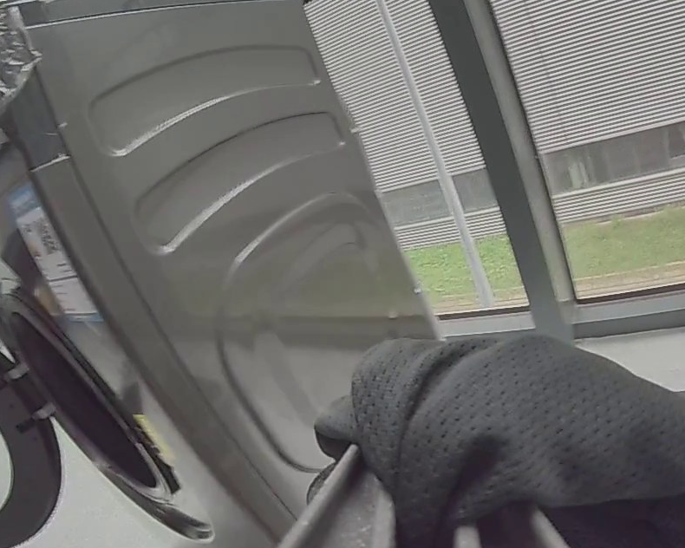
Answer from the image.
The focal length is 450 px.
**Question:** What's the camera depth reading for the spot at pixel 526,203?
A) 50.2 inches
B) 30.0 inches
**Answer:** B)

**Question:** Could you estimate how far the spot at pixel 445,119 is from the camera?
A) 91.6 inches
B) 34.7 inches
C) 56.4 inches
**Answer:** B)

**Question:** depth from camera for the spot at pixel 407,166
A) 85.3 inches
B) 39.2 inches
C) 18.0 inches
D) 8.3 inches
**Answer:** B)

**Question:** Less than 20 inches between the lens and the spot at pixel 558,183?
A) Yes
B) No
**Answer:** B)

